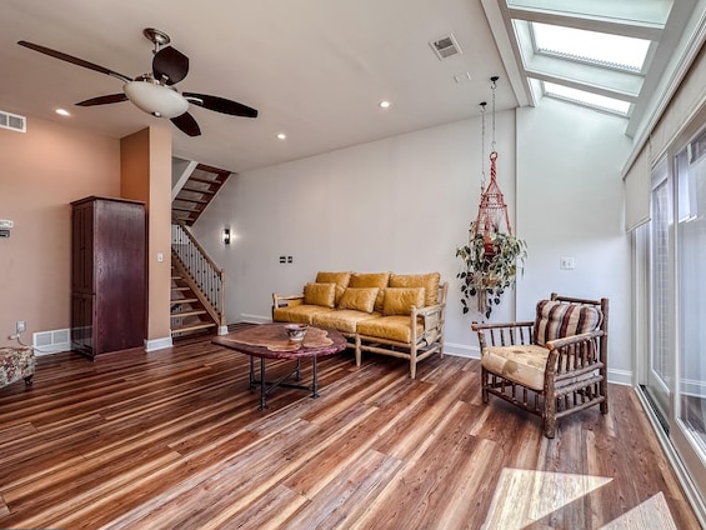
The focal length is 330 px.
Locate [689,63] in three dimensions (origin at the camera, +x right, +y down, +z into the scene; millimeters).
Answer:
(1569, -942, 1441)

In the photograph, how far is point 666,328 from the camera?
2469 millimetres

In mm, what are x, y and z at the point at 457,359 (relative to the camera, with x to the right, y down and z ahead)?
(1331, 1185, 4075)

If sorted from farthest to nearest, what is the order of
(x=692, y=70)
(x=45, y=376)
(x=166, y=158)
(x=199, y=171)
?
(x=199, y=171) > (x=166, y=158) > (x=45, y=376) > (x=692, y=70)

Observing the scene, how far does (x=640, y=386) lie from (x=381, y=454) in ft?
8.83

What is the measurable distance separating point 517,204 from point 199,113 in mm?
4040

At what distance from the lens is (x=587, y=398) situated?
2.61 m

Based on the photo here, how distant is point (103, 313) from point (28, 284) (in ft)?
3.62

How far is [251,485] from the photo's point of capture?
185 centimetres

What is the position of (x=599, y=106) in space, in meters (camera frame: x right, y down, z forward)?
(2.52, -1.62, 3.20)

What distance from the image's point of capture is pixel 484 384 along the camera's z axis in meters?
2.81

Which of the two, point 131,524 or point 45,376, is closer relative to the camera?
point 131,524

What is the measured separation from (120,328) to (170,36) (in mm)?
3574

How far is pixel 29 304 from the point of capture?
445 cm

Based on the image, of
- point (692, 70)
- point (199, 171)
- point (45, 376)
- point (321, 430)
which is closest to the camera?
point (692, 70)

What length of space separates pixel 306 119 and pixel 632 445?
4.47 m

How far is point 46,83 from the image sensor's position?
351cm

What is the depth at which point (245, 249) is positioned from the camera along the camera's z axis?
6705 mm

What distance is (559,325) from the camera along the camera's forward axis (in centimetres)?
275

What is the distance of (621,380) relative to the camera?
3170 mm

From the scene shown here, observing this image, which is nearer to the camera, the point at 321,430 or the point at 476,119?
the point at 321,430

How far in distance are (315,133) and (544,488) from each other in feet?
14.8

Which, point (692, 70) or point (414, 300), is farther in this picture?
point (414, 300)
